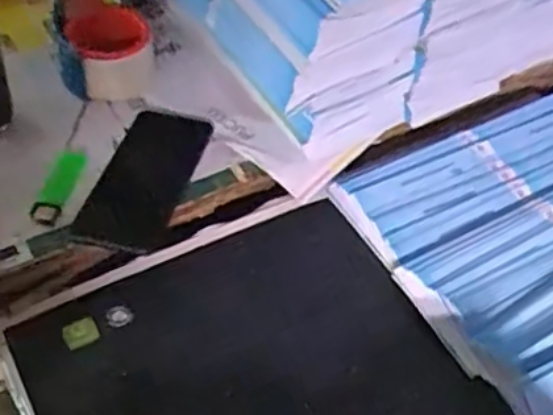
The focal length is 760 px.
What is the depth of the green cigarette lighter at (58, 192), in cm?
65.1
